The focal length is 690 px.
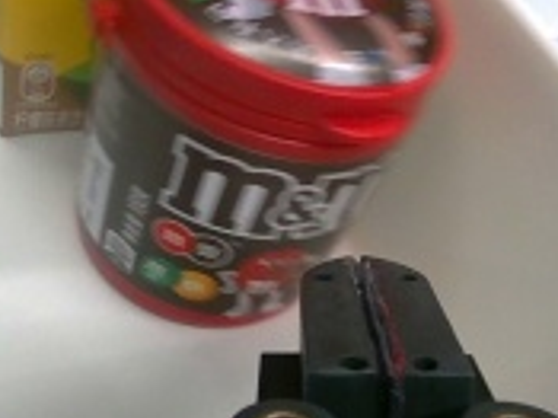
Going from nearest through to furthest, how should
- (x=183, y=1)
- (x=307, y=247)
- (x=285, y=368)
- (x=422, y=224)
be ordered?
(x=285, y=368) → (x=183, y=1) → (x=307, y=247) → (x=422, y=224)

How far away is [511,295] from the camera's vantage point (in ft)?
0.471

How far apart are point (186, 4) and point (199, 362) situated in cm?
8.0

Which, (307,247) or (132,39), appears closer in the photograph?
(132,39)

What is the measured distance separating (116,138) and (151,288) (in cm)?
3.6

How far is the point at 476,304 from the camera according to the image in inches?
5.98

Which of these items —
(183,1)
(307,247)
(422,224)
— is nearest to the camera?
(183,1)

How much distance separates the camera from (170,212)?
5.32 inches

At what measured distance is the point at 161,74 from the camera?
0.385 feet

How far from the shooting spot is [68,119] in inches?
7.25

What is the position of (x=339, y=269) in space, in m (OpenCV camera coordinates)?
(0.009, 0.009, 0.104)

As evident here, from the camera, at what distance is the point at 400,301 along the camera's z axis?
0.300 ft

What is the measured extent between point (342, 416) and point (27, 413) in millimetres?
86

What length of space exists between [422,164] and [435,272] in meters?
0.026

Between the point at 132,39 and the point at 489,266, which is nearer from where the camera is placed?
the point at 132,39

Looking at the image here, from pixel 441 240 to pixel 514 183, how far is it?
2.5 centimetres

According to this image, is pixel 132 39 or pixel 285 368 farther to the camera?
pixel 132 39

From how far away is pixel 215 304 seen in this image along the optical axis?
0.501 ft

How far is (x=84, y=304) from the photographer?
6.16 inches

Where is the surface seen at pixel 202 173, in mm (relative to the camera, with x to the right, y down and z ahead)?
(-14, -6, 126)

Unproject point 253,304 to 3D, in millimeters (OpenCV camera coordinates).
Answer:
(-6, 22, 156)

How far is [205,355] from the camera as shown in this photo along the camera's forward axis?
0.157 meters

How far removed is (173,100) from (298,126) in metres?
0.021
